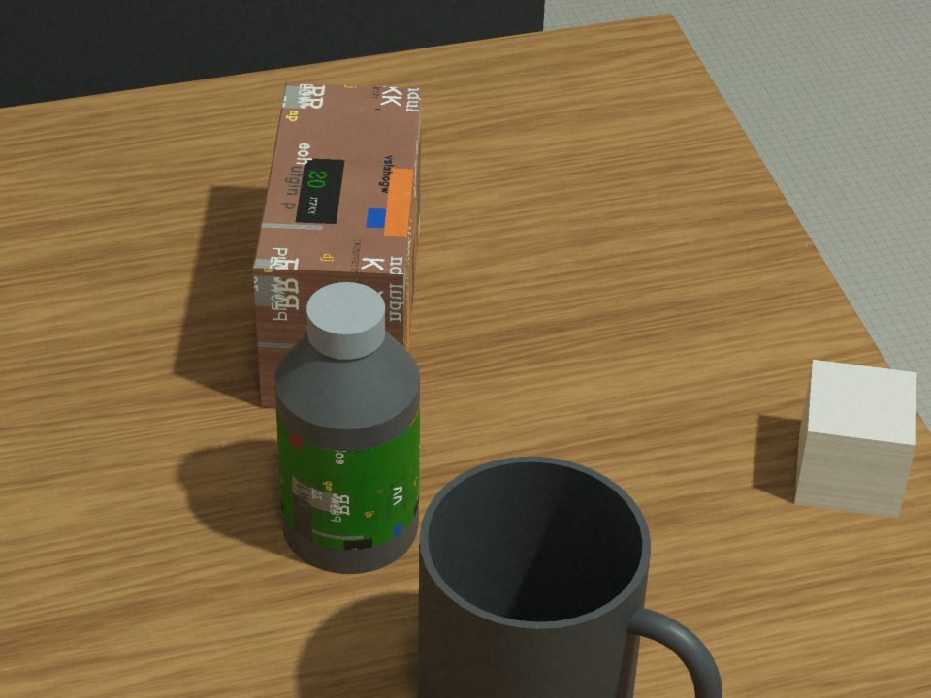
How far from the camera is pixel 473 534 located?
80.3 centimetres

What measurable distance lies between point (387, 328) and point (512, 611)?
0.465 ft

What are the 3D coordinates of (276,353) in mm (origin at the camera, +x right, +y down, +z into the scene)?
(-82, 2, 924)

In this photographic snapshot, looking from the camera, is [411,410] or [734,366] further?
[734,366]

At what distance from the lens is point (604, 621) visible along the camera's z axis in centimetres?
73.7

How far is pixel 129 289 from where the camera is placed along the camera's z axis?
100.4cm

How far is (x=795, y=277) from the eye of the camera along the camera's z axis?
1021 mm

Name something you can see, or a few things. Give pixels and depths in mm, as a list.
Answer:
- block (856, 438): 880 mm
- box (337, 210): 919 mm

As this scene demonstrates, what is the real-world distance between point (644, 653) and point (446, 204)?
294mm

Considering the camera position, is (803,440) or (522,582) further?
(803,440)

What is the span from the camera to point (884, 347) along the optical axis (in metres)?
2.007

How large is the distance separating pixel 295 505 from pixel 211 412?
3.92 inches

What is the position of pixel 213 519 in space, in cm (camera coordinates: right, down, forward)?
(-10.6, 7.2, 89.8)

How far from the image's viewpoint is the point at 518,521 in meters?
0.807

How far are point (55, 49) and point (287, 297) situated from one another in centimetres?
54.8

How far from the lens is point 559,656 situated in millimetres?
739

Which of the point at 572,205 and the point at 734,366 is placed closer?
the point at 734,366

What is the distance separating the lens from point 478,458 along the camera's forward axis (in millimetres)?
928
